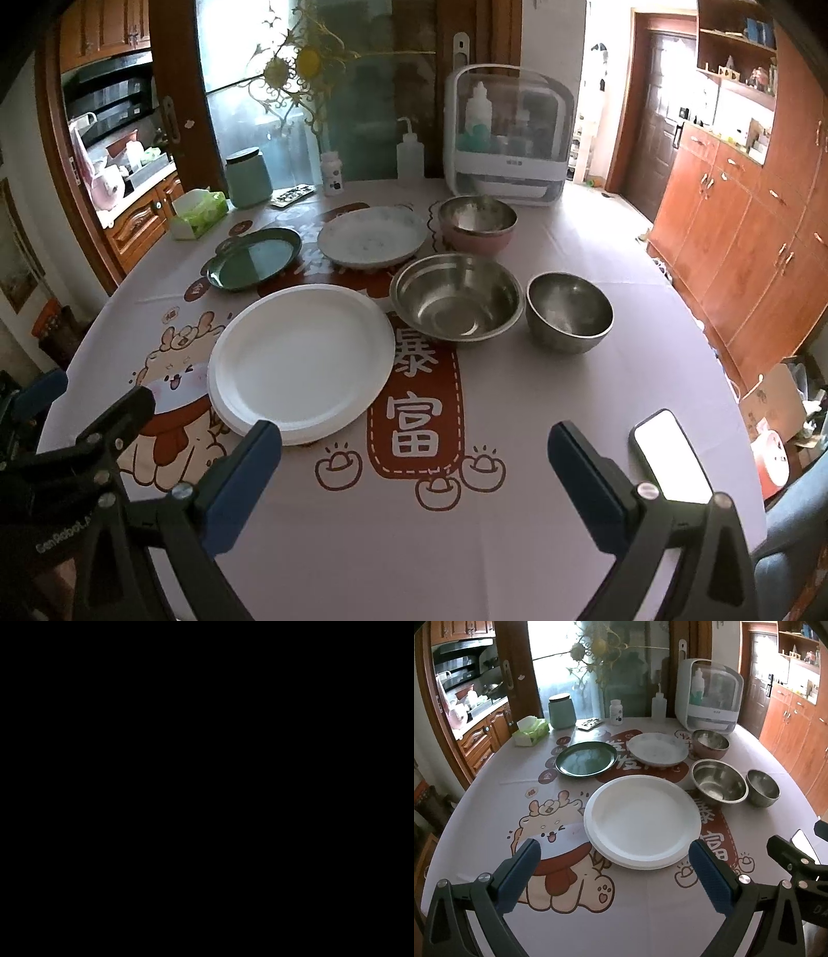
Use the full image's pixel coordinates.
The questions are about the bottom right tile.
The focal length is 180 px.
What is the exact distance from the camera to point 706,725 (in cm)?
60.4

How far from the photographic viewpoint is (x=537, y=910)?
0.21 m

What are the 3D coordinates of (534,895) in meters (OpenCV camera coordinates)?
(-0.142, 0.178, 0.229)

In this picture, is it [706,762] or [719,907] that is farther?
[706,762]

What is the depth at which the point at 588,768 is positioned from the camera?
465 mm

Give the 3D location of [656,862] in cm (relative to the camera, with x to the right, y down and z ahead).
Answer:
(5.7, 11.6, 26.2)

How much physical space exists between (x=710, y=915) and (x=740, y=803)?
282mm

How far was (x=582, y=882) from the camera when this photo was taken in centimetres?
25.5

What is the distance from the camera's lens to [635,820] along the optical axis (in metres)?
0.35

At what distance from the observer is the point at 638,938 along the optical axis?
18.6cm

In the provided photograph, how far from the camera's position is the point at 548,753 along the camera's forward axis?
54.0 cm

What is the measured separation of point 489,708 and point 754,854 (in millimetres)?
2099

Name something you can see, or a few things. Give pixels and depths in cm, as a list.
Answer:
- wide steel bowl (719, 781): 40.8 cm
- green canister (561, 712): 62.9 cm
- pale patterned plate (657, 749): 52.6 cm
- pill bottle (616, 712): 64.3 cm
- squeeze bottle (658, 706): 65.4 cm
- small steel bowl (762, 788): 36.1 cm

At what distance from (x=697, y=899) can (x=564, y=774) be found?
40.3 cm

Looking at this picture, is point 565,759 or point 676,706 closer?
point 565,759

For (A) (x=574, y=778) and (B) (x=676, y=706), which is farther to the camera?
(B) (x=676, y=706)

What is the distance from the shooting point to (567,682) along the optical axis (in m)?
0.67

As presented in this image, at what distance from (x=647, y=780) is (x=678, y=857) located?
20.0 centimetres
